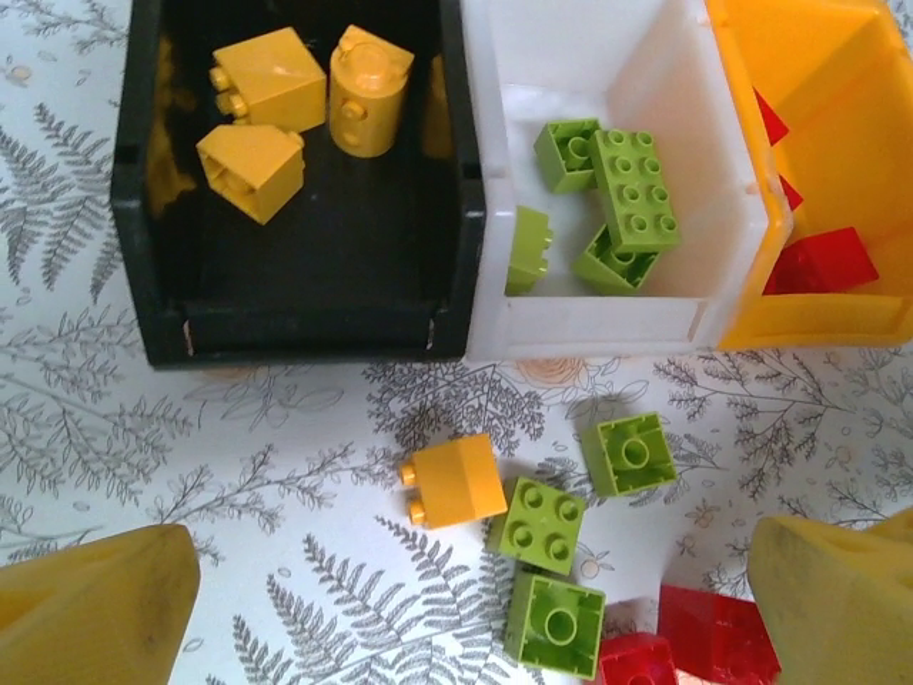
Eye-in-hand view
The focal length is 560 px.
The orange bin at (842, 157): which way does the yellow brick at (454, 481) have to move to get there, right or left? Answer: right
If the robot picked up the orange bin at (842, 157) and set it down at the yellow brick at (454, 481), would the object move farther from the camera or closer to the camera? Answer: closer
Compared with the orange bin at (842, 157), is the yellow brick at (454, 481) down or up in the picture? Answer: down
